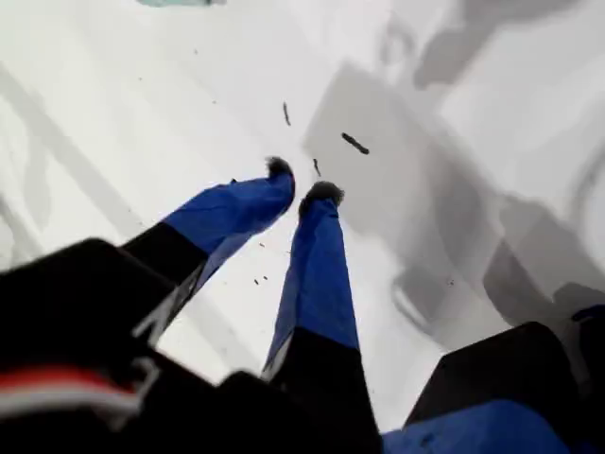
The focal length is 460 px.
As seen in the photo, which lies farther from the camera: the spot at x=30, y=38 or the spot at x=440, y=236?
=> The spot at x=30, y=38 is further away.
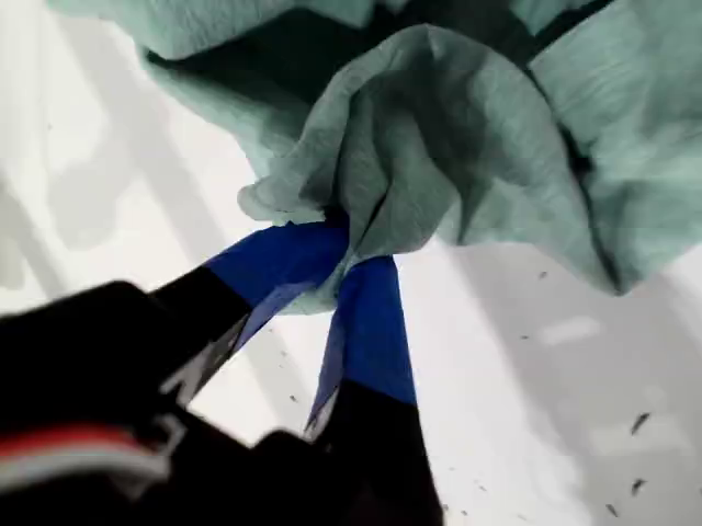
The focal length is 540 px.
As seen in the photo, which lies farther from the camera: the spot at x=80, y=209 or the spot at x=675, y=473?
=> The spot at x=80, y=209 is further away.
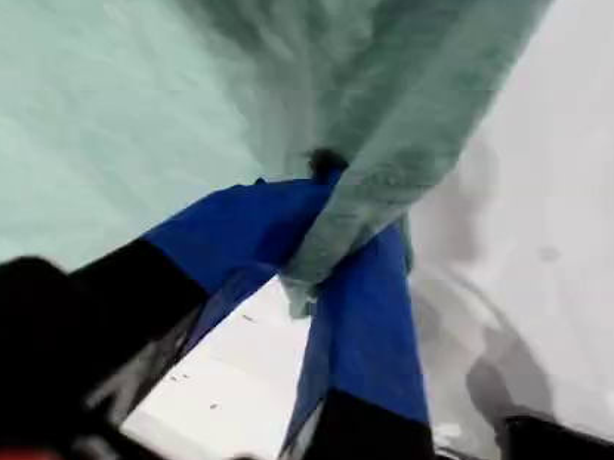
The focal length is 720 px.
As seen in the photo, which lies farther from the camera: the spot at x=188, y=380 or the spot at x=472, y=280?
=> The spot at x=188, y=380 is further away.
